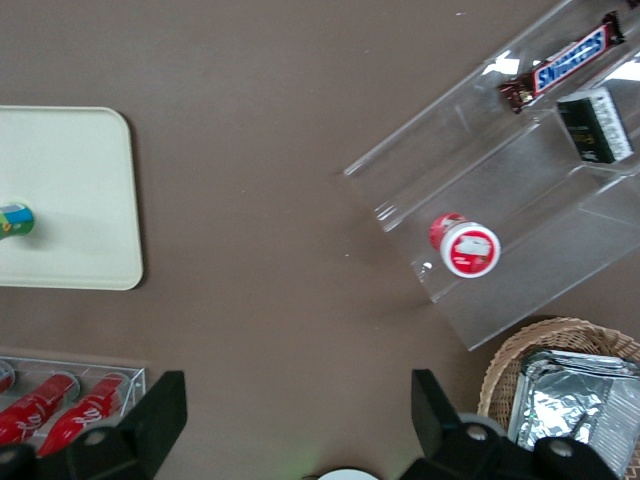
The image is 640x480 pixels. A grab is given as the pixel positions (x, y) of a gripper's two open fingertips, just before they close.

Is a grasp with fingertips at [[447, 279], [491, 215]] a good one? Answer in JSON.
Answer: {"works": true}

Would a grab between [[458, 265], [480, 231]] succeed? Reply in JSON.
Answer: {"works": false, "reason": "too_narrow"}

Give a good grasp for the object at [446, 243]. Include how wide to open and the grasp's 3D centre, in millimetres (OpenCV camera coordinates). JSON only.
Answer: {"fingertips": [[438, 270], [487, 216]], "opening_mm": 76, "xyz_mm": [146, 4, 409]}

